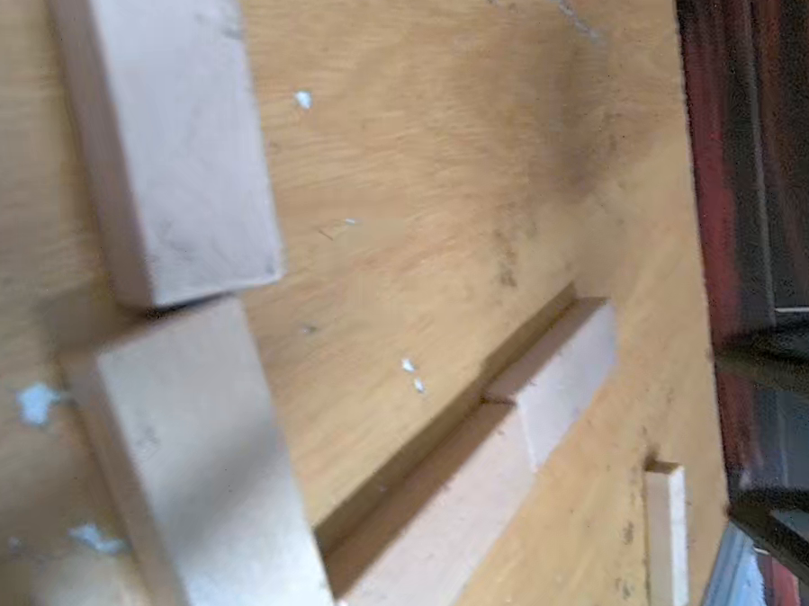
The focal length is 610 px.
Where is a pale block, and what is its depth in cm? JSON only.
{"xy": [169, 391], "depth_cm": 10.4}
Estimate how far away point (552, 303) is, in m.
0.250
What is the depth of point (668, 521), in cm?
33.5
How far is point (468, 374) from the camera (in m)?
0.198
